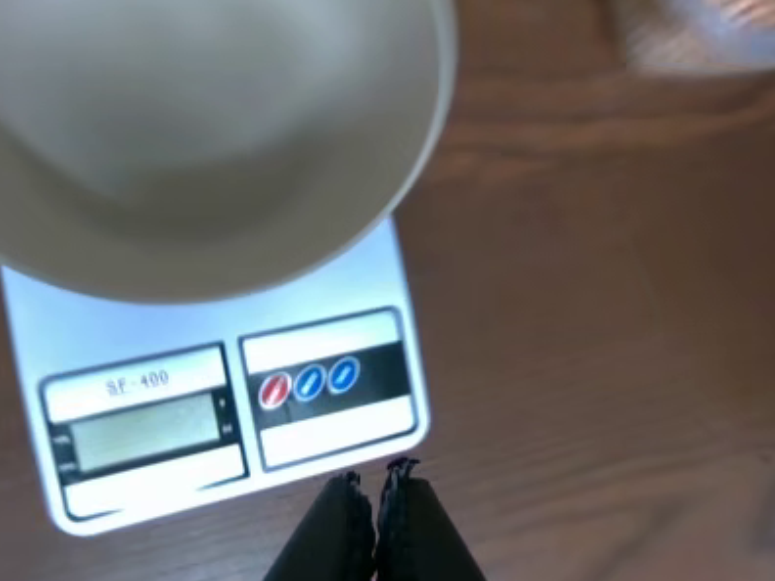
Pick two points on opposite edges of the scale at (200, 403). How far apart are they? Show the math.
True size ≈ 15.0 cm
Edges: (26, 405), (416, 340)
Size in pixels = sqrt((416 - 26)^2 + (405 - 340)^2) = 395 px
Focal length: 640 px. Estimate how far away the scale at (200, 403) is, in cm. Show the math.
Distance = focal length * true size / size in pixels = 640 * 15.0 / 395 = 24.3 cm
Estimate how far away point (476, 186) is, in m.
0.31
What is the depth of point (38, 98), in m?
0.22
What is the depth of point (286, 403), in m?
0.25
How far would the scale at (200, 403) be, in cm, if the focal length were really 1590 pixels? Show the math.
Distance = focal length * true size / size in pixels = 1590 * 15.0 / 395 = 60.4 cm
